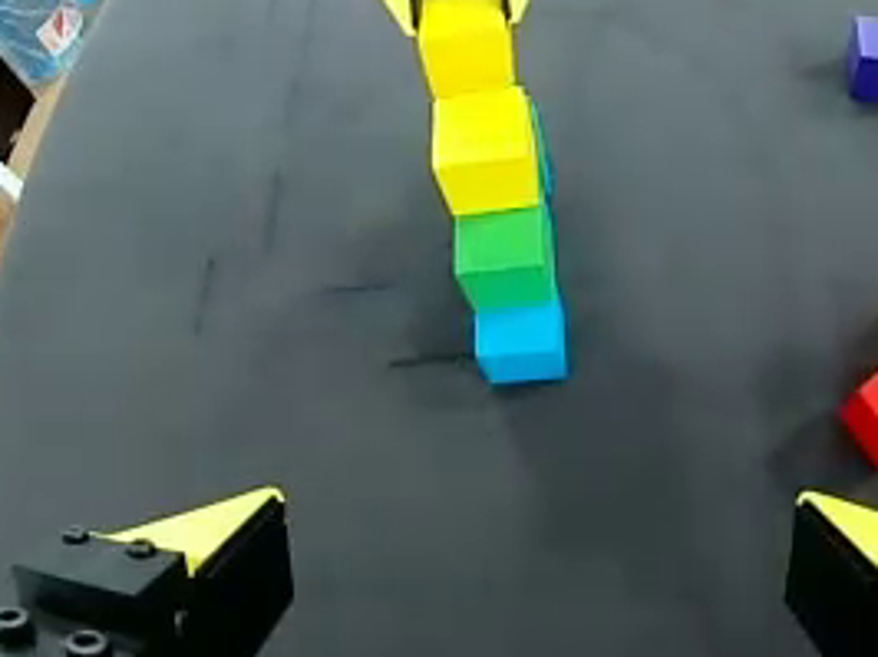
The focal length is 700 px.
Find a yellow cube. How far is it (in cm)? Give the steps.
Position in the image: (486, 166)
Opposite edges: (476, 94), (492, 209)
Apparent span = √((492 − 476)² + (209 − 94)²) = 116 px
True span ≈ 3.9 cm
Depth = focal length × true span / apparent span = 700 × 3.9 / 116 = 23.5 cm
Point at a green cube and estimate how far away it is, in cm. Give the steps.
Position in the image: (500, 249)
Opposite edges: (497, 211), (511, 309)
Apparent span = √((511 − 497)² + (309 − 211)²) = 99 px
True span ≈ 3.5 cm
Depth = focal length × true span / apparent span = 700 × 3.5 / 99 = 24.7 cm
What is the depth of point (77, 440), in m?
0.282
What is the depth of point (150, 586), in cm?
6.1
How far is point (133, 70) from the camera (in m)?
0.416
